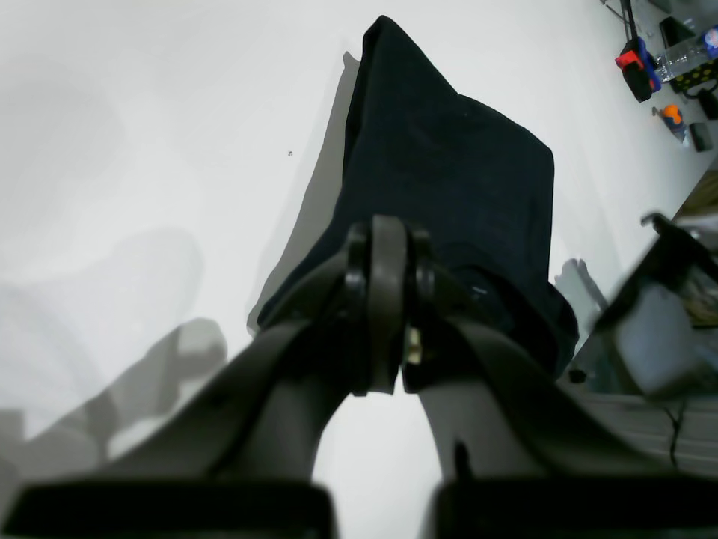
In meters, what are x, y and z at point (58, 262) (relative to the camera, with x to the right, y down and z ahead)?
(-0.141, -0.003, 0.198)

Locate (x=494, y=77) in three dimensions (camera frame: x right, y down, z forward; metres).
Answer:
(0.148, -0.208, 0.436)

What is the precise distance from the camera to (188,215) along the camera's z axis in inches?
9.09

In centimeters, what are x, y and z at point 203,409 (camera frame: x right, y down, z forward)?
(-2.3, 2.1, 6.2)

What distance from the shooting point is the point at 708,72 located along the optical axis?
983 millimetres

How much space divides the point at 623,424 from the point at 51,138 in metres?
0.432

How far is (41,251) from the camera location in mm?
195

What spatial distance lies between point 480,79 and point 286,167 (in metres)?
0.265

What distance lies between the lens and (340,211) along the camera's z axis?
27.4 centimetres

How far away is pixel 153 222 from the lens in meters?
0.221

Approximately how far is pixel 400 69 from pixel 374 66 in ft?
0.080

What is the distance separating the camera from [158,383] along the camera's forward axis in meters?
0.212

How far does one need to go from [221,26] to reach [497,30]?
34.1cm

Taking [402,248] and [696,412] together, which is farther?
[696,412]

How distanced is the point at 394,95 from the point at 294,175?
111mm

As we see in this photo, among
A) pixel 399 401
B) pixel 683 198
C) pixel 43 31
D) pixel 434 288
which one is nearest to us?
pixel 434 288

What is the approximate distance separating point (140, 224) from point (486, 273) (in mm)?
248

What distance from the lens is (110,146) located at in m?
0.216

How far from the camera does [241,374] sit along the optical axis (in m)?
0.069

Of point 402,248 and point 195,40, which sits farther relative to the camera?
point 195,40

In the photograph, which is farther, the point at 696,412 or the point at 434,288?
the point at 696,412

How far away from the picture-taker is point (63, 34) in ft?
0.691

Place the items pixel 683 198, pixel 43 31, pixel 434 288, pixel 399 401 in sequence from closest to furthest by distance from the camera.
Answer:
1. pixel 434 288
2. pixel 43 31
3. pixel 399 401
4. pixel 683 198
